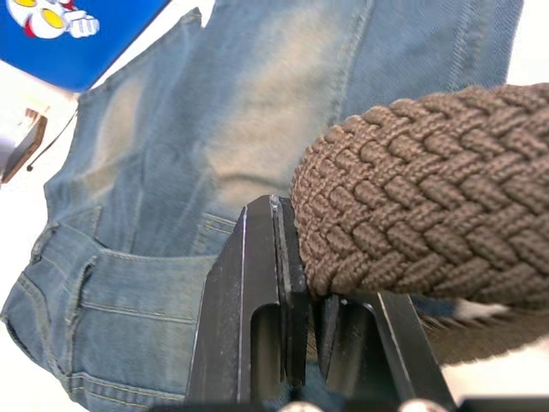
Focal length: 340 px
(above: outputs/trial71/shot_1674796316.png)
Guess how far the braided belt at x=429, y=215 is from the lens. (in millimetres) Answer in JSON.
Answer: {"value_mm": 55}
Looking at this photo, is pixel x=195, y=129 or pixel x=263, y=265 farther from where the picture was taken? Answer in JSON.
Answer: {"value": "pixel x=195, y=129"}
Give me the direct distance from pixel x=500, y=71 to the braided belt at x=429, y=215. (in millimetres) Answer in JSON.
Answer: {"value_mm": 155}
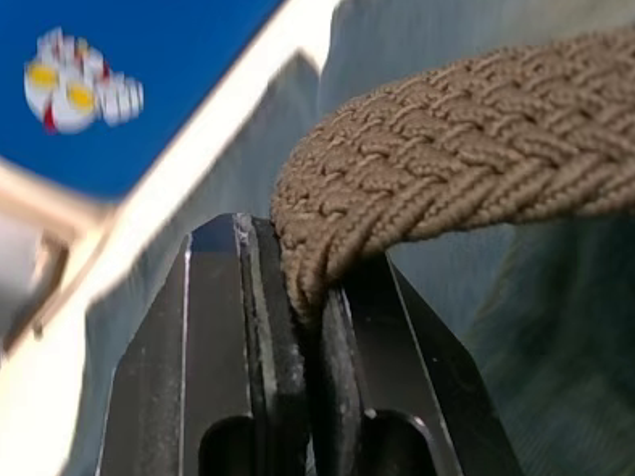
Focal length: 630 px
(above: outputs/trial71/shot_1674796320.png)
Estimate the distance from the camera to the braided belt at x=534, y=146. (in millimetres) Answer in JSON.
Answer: {"value_mm": 66}
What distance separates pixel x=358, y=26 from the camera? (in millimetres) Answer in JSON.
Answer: {"value_mm": 347}
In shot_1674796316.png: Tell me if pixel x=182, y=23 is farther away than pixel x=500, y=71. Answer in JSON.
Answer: {"value": true}
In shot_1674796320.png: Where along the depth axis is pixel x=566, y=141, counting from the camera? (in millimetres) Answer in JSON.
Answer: {"value_mm": 65}
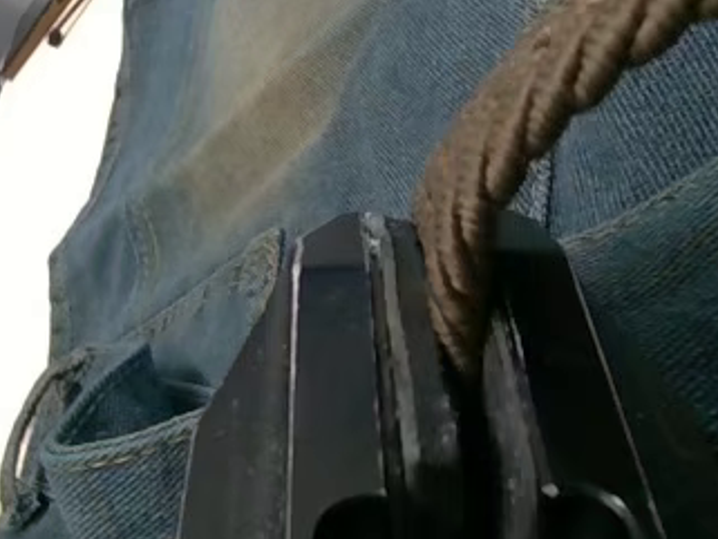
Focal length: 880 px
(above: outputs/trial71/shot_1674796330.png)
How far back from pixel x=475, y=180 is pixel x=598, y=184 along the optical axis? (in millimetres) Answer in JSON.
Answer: {"value_mm": 48}
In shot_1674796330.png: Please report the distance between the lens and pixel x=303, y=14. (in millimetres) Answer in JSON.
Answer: {"value_mm": 258}
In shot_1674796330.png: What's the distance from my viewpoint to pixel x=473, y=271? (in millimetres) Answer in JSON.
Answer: {"value_mm": 70}
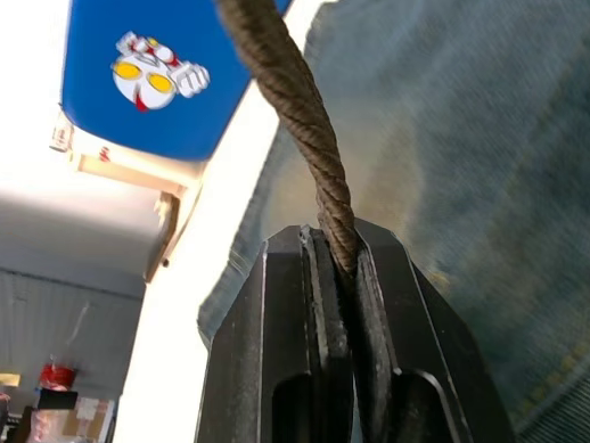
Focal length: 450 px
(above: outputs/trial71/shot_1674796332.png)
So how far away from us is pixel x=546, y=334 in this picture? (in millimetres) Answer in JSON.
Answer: {"value_mm": 101}
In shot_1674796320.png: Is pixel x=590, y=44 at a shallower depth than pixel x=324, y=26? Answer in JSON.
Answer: {"value": true}
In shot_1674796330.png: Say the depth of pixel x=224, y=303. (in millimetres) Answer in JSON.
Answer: {"value_mm": 215}
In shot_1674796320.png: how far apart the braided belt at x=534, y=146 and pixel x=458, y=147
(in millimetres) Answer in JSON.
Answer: {"value_mm": 7}
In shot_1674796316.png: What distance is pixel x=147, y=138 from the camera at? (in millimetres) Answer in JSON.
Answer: {"value_mm": 356}
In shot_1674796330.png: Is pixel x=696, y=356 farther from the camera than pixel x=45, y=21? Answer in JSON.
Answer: {"value": false}
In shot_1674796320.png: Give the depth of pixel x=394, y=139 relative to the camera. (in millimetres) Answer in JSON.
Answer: {"value_mm": 72}
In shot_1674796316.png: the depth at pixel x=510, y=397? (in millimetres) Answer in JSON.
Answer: {"value_mm": 47}
